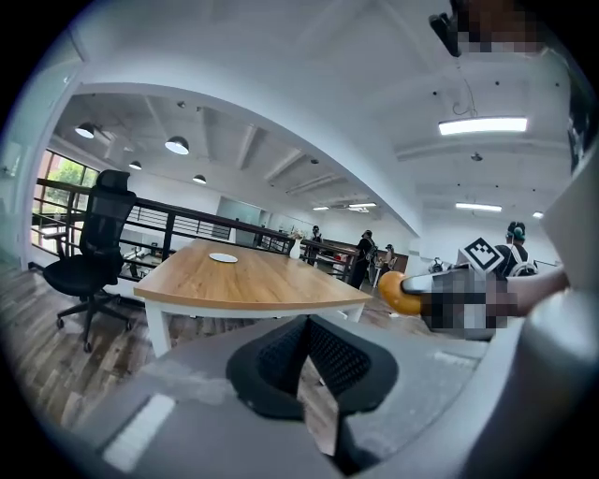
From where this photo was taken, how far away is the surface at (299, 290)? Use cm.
~58.9 cm
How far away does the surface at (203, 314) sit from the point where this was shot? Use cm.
~31.4 cm
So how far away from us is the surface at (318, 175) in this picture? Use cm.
~491.8 cm
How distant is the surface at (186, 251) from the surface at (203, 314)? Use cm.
~49.5 cm
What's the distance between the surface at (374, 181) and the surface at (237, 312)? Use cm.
~280.1 cm
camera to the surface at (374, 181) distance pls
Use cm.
~231.3 cm
